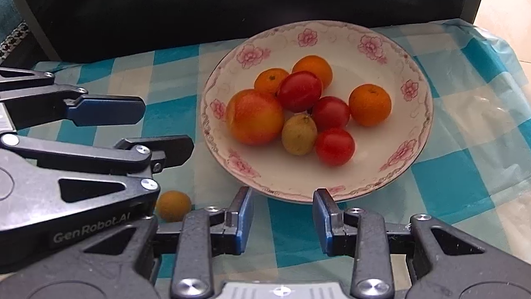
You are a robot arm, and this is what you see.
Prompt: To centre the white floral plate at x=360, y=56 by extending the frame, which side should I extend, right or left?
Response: right

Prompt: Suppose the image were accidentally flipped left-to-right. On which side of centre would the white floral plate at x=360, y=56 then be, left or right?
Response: left

